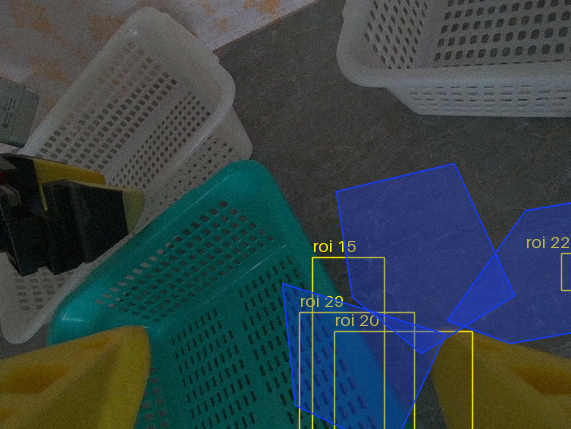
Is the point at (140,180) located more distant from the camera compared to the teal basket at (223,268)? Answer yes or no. yes
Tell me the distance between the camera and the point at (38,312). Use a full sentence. The range from the camera to the point at (38,312) is 13.2 inches.
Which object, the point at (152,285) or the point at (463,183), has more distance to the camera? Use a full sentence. For the point at (152,285) versus the point at (463,183), the deeper object is the point at (152,285).
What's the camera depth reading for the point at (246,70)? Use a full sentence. The distance from the camera to the point at (246,70) is 18.3 inches.
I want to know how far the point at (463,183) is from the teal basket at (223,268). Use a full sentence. A string stretched from the point at (463,183) to the teal basket at (223,268) would measure 9.2 inches.
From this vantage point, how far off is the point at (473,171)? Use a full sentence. The picture puts the point at (473,171) at a depth of 11.5 inches.
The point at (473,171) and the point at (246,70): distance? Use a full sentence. Between the point at (473,171) and the point at (246,70), the distance is 12.3 inches.
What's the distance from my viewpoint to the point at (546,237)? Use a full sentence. In this image, the depth of the point at (546,237) is roughly 10.0 inches.
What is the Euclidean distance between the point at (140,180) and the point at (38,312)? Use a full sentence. distance from the point at (140,180) to the point at (38,312) is roughly 8.4 inches
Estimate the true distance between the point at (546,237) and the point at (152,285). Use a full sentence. The straight-line distance between the point at (546,237) and the point at (152,285) is 13.2 inches.
